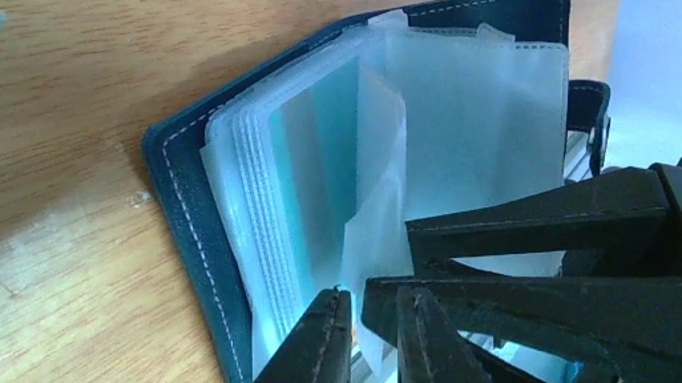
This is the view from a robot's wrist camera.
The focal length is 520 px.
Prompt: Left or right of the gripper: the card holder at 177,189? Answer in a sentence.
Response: The side of the gripper that the card holder at 177,189 is on is the left.

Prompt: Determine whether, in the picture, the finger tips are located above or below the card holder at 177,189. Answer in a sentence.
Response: The finger tips appear below the card holder at 177,189 in the picture.

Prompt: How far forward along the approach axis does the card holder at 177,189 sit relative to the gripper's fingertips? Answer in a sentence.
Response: The forward offset of the card holder at 177,189 from the gripper's fingertips along the approach axis is 0.029 m.

